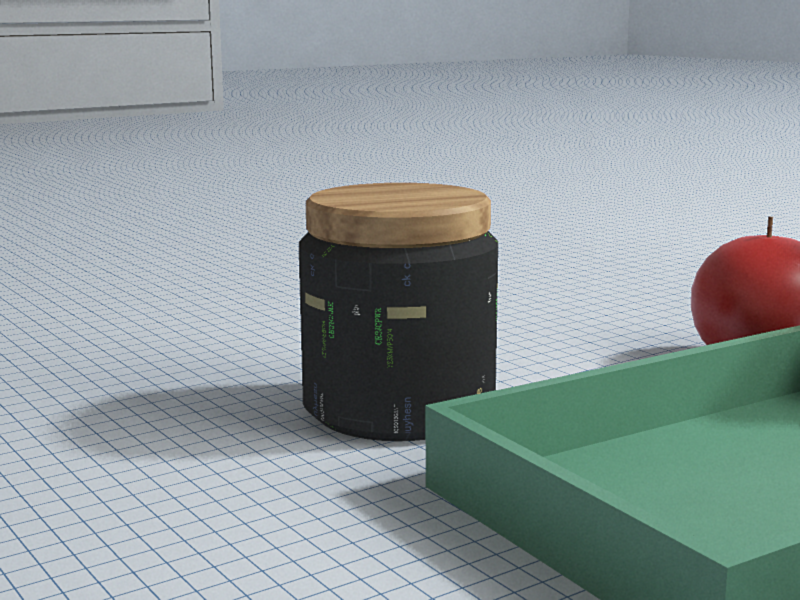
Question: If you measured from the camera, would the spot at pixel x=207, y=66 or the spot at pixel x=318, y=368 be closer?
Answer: The spot at pixel x=318, y=368

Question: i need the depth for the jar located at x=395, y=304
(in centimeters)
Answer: Roughly 46.4cm

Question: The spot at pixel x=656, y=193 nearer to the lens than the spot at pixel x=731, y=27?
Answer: Yep

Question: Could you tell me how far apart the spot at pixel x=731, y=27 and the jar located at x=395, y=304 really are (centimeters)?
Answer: Roughly 329.6cm

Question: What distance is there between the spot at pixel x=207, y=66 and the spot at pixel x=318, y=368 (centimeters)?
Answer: Roughly 151.0cm

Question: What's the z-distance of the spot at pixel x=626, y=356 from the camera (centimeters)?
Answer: Roughly 59.9cm

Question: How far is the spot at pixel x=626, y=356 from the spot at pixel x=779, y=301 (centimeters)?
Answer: Roughly 8.9cm

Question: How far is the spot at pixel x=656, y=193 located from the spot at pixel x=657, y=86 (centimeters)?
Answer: Roughly 141.4cm

